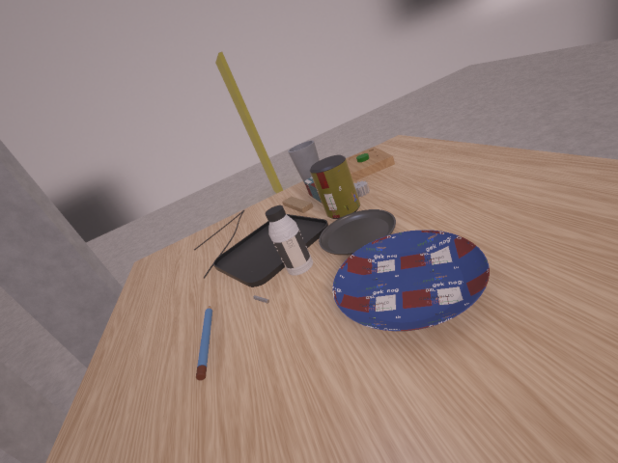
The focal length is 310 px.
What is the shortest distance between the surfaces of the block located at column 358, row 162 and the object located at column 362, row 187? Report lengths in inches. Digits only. 2.7
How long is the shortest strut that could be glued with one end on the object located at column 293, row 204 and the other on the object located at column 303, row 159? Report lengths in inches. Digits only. 2.6
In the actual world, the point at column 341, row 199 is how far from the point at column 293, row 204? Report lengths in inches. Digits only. 7.1
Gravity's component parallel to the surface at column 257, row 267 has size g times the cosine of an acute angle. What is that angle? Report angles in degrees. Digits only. 90
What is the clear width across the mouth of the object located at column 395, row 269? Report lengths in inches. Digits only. 7.2
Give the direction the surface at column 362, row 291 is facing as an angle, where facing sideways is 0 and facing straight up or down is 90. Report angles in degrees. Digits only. 90
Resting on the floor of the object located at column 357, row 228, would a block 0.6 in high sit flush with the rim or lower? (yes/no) No
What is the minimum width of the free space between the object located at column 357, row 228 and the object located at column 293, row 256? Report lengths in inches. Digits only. 0.9
